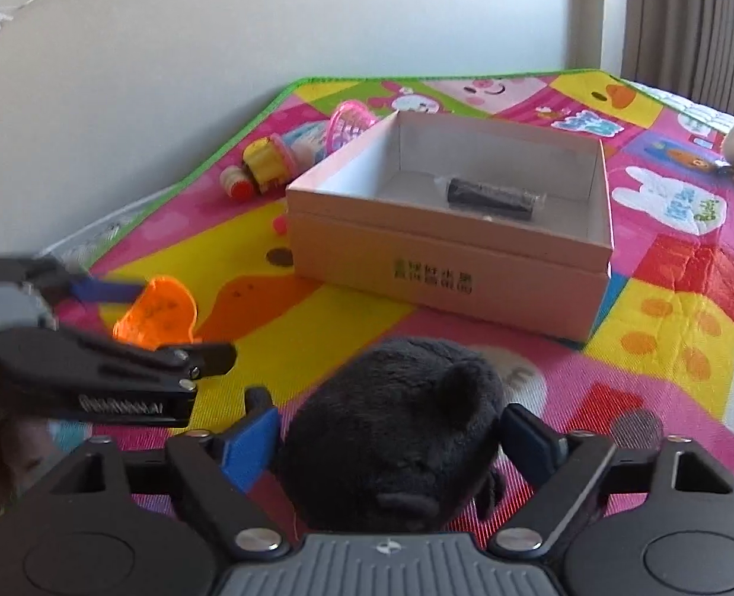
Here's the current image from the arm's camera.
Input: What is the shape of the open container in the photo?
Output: The open container is rectangular.
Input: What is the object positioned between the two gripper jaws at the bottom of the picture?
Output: It is a black plush toy.
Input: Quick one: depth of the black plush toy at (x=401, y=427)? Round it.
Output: 0.11 meters
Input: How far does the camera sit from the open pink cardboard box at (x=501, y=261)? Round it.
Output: 0.23 meters
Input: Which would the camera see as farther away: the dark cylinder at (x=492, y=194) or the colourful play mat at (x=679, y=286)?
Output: The dark cylinder
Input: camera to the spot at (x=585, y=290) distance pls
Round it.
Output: 0.21 meters
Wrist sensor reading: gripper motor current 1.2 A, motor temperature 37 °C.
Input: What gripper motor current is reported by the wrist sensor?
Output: The reported gripper motor current is 1.2 A.
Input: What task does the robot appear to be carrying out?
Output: The robot appears to be grasping a soft toy, possibly to place it in the box.
